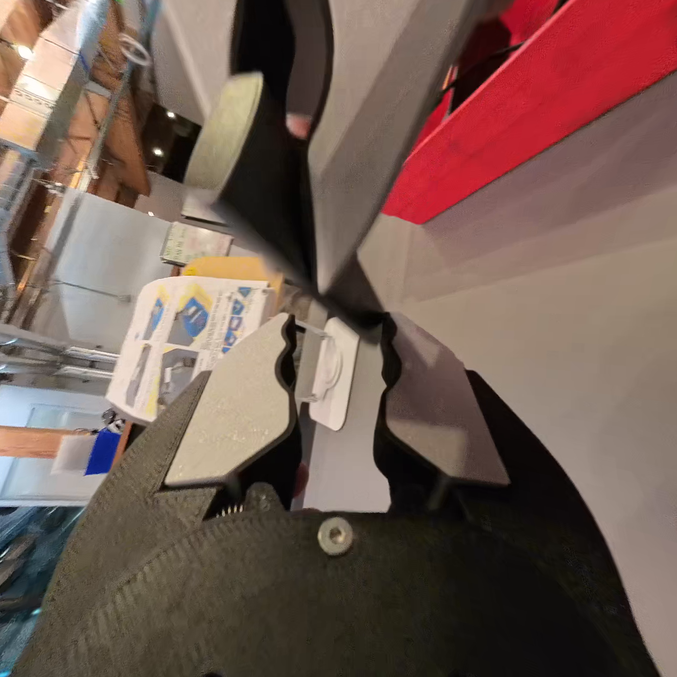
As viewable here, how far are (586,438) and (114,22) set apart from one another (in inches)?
244.37

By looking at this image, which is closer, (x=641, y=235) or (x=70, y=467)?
(x=641, y=235)

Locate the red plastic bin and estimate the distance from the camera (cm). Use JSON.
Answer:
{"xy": [531, 120], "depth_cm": 24.1}

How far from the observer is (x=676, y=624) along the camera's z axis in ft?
0.480

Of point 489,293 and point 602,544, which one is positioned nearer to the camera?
point 602,544

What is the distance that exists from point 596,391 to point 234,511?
9.54 inches

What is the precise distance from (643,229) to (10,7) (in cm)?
464.9

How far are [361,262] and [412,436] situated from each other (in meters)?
0.542

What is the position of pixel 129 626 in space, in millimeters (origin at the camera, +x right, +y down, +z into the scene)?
(-29, 40, 40)

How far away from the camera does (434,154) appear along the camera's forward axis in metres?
0.286

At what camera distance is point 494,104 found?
229 millimetres

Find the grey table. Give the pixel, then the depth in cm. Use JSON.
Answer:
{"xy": [567, 329], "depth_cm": 22.2}

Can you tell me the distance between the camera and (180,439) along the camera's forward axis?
0.070 metres

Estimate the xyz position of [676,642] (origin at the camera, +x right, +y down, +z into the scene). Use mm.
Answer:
(173, 155, 145)

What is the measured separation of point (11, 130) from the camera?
96.73 inches

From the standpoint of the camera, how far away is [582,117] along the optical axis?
236 mm

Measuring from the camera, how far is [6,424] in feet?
9.647

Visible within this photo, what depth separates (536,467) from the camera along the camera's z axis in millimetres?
64

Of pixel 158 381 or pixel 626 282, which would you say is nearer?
pixel 626 282
